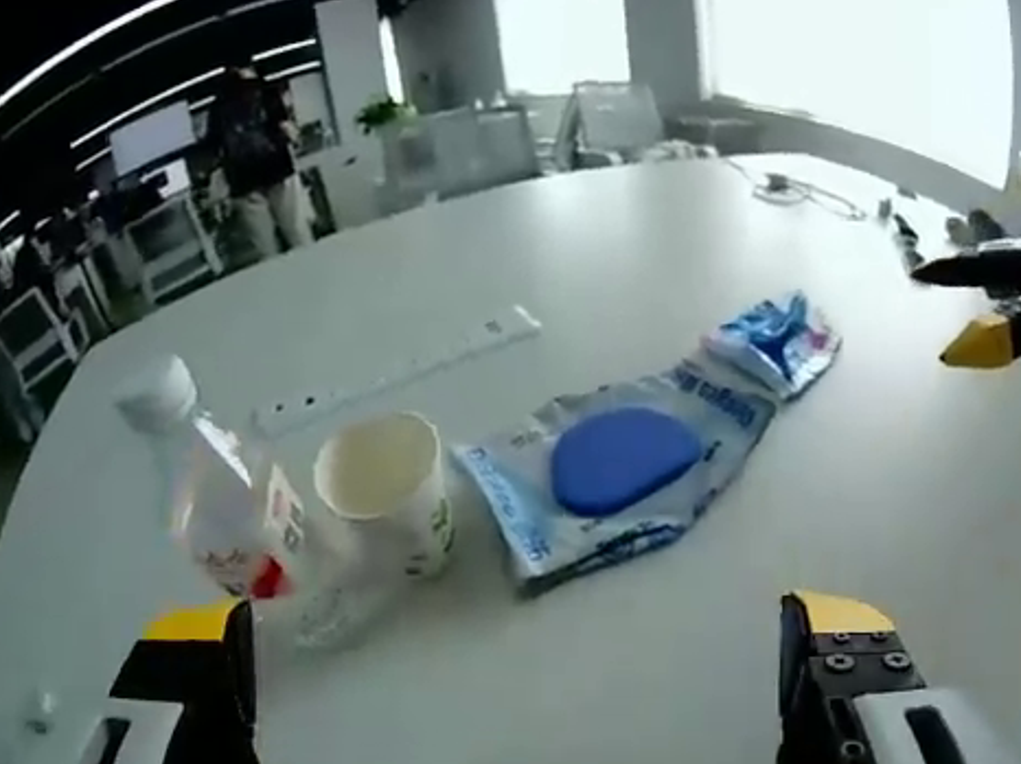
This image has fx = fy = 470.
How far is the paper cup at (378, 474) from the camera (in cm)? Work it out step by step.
True span ≈ 8.0 cm
Endpoints: (371, 422), (393, 567)
Span in the image = √((393 − 371)² + (567 − 422)²) = 147 px
Distance = focal length × true span / span in the image = 470 × 8.0 / 147 = 25.6 cm
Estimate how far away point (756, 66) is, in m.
1.638
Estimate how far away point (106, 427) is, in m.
0.437
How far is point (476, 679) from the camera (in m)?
0.207
